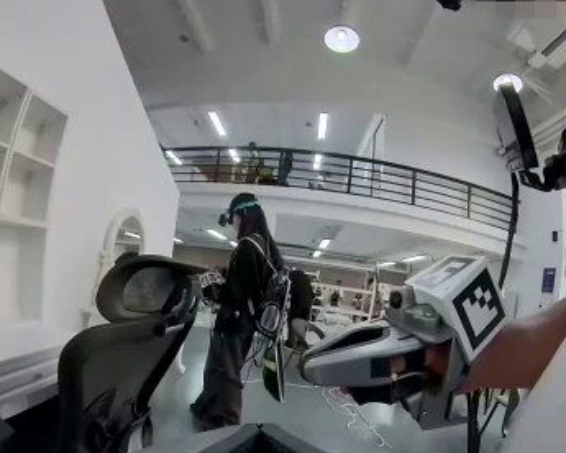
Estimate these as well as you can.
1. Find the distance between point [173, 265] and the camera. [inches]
Roughly 19.9 in from the viewpoint.
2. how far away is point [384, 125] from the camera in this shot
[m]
The depth is 5.471 m.
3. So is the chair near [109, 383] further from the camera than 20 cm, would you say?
yes
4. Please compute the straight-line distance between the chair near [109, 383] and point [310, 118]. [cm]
Just about 702.1 cm.
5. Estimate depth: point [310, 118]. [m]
Roughly 6.585 m.
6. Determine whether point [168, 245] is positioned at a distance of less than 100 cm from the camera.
no
